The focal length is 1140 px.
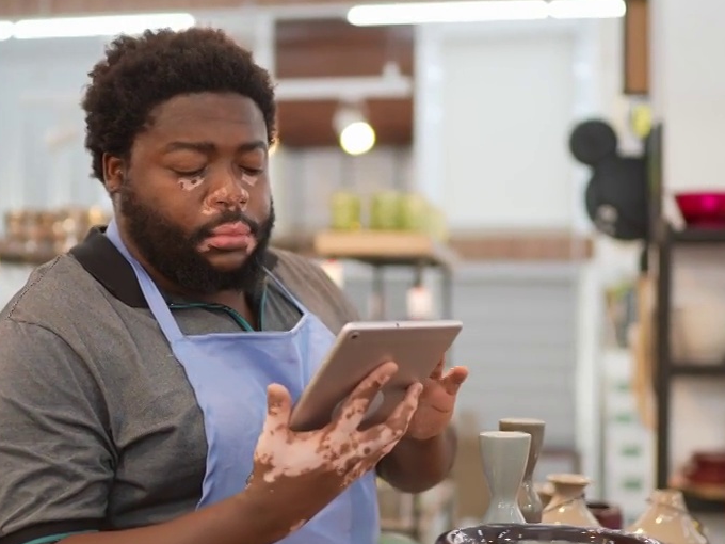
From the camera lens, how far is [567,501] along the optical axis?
182 centimetres

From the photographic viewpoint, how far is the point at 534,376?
9.94 meters

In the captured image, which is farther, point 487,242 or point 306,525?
point 487,242

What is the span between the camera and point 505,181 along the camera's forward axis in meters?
9.96

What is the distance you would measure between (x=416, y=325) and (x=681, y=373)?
284cm

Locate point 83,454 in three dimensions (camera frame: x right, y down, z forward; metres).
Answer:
(-0.37, 0.24, 1.50)

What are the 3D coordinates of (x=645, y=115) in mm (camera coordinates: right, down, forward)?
(1266, -698, 5189)

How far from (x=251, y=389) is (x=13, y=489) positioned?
38 centimetres

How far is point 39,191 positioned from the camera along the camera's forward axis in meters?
10.5

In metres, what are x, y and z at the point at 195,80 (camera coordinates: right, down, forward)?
(-0.26, -0.29, 1.76)

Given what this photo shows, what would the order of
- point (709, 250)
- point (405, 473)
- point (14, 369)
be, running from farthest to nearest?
1. point (709, 250)
2. point (405, 473)
3. point (14, 369)

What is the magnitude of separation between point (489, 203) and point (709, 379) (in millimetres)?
5848

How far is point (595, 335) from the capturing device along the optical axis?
31.7 feet

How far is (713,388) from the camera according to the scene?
4.19 meters

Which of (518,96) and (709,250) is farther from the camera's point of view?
(518,96)

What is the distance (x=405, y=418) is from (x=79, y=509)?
45 centimetres

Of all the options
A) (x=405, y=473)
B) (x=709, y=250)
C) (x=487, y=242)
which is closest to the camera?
(x=405, y=473)

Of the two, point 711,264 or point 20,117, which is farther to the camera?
point 20,117

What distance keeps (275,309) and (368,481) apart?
1.06 ft

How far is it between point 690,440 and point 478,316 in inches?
230

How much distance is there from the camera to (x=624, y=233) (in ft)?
14.9

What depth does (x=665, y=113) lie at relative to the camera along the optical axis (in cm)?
423

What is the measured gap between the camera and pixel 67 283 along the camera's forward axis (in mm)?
1668
